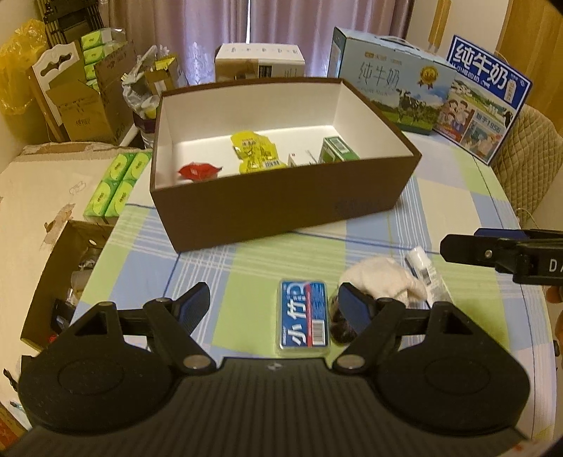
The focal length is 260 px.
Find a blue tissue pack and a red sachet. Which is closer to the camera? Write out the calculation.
Blue tissue pack: at (304, 319), depth ≈ 25.8 cm
Red sachet: at (197, 171), depth ≈ 38.8 cm
Comparison: 25.8 < 38.8
Closer to the camera: blue tissue pack
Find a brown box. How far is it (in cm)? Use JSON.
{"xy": [282, 207], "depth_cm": 31.6}
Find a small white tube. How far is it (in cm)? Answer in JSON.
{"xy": [422, 269], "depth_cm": 31.4}
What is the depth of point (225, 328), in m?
0.28
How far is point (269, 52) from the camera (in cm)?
46.9
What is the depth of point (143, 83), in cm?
87.7
